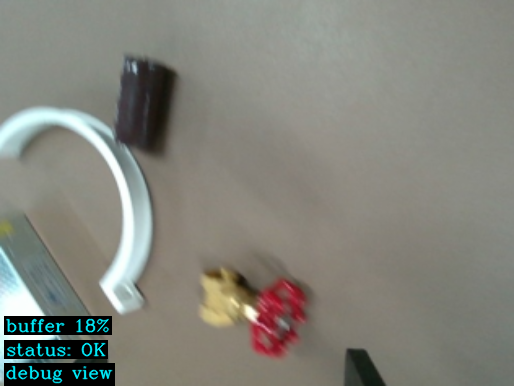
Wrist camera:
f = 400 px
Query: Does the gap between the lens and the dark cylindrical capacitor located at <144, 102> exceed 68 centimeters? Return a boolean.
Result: false
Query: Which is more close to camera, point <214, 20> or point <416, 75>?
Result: point <416, 75>
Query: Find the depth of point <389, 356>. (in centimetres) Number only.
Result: 26.2
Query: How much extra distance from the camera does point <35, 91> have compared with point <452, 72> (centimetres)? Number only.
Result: 10.9
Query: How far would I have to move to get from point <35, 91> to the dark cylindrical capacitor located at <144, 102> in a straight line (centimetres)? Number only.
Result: 12.8
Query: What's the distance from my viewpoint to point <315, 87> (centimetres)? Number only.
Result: 25.9
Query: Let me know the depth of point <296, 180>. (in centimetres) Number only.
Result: 27.0
